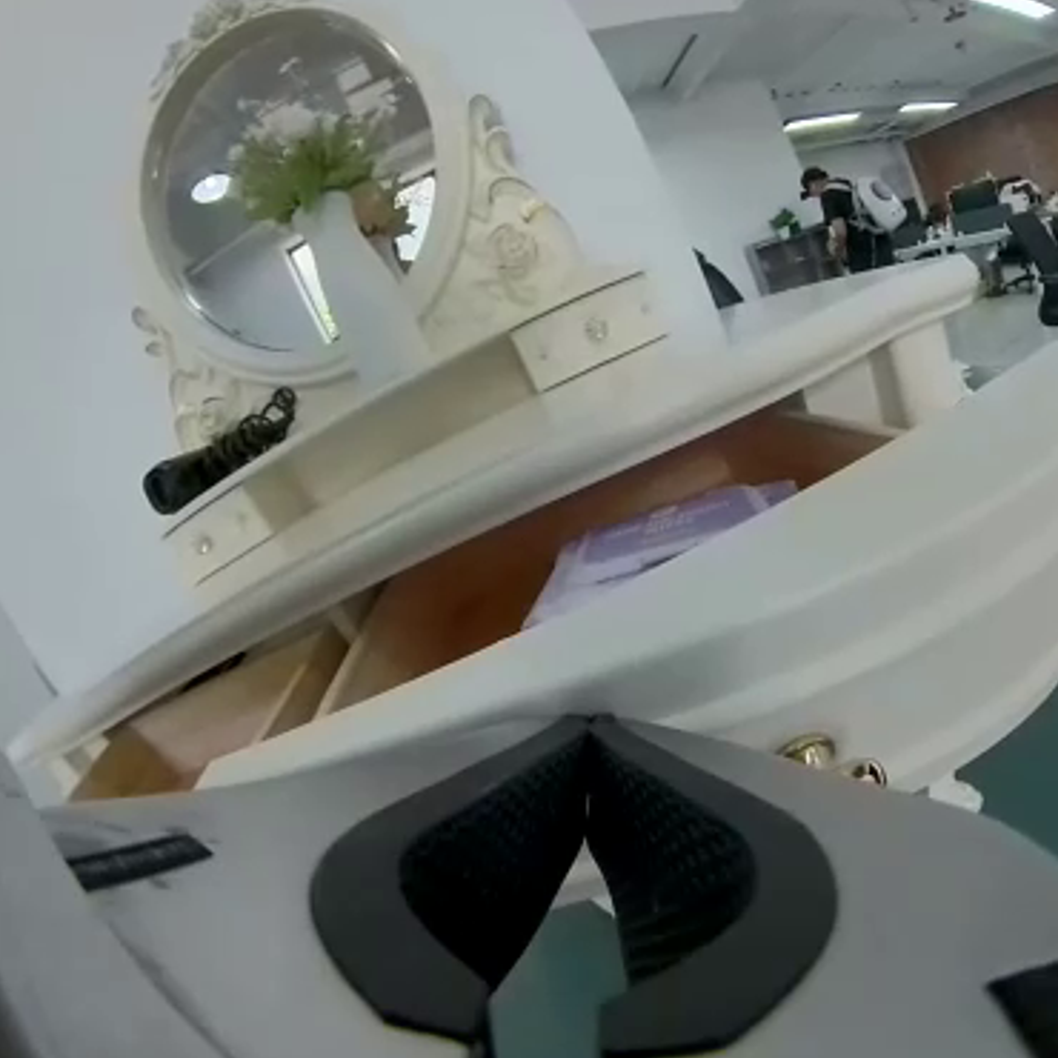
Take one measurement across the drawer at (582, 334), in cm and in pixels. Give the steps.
Physical span ≈ 15.9 cm
Opposite edges: (525, 361), (653, 302)
Apparent span = √((653 - 525)² + (361 - 302)²) = 141 px
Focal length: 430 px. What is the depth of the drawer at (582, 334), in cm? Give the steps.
Depth = focal length × physical span / apparent span = 430 × 15.9 / 141 = 48.5 cm
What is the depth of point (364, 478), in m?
0.549
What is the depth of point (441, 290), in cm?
52.5
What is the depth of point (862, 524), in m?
0.105
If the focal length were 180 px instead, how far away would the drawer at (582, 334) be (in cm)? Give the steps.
Depth = focal length × physical span / apparent span = 180 × 15.9 / 141 = 20.3 cm
